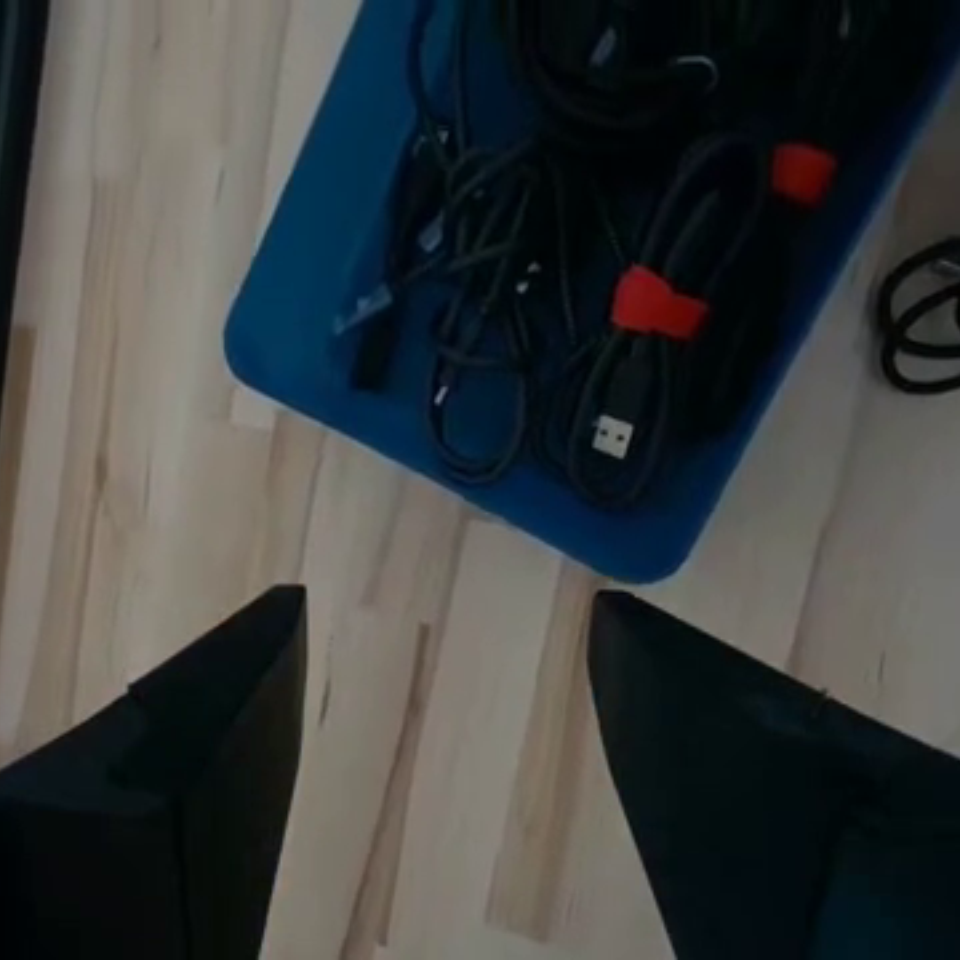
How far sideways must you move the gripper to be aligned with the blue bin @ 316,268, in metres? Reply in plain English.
For the fingers to line up with the blue bin @ 316,268, the hand should shift 0.038 m to the left.

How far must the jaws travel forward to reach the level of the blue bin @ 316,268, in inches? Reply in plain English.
The forward offset of the blue bin @ 316,268 from the gripper's fingertips along the approach axis is 10.1 in.

